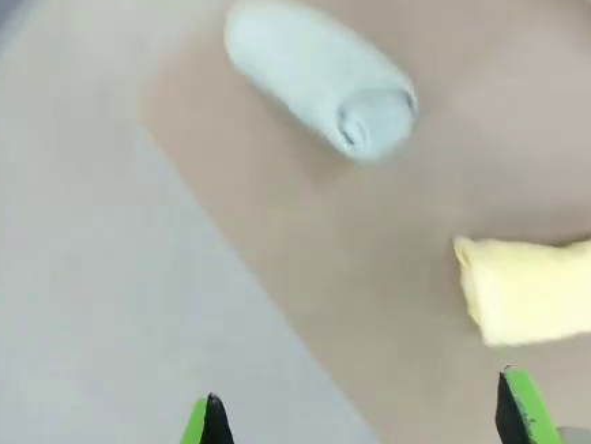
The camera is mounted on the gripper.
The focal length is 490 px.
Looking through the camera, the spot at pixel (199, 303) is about 1.51 m away.
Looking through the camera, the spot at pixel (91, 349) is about 1.66 m away.
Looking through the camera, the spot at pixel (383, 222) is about 0.44 m away.
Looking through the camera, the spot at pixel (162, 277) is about 1.53 m away.
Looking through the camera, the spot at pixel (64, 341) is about 1.70 m away.
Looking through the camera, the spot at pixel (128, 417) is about 1.69 m away.
